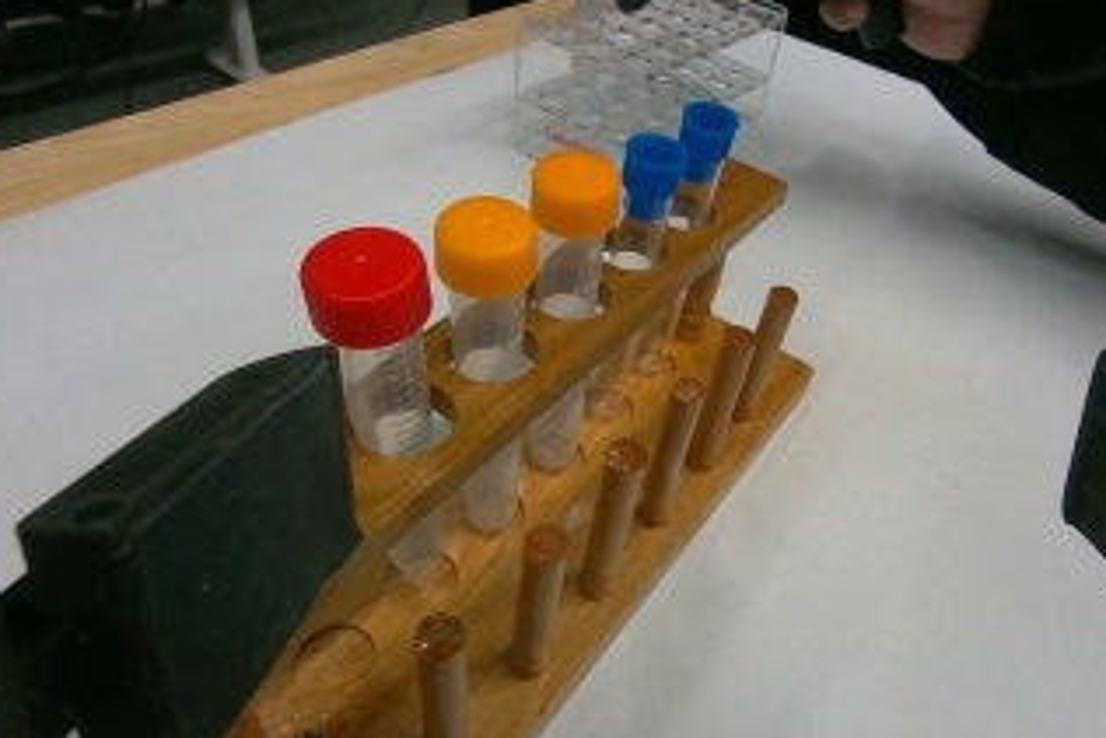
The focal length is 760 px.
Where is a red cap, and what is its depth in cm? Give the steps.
Location: (365, 281)
Opposite edges: (302, 288), (428, 288)
Span in pixels = 428 - 302 = 126 px
Actual span ~ 2.0 cm
Depth = focal length * actual span / span in pixels = 760 * 2.0 / 126 = 12.1 cm
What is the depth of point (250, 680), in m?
0.070
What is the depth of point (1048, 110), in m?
0.364
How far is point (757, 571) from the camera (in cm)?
24.8
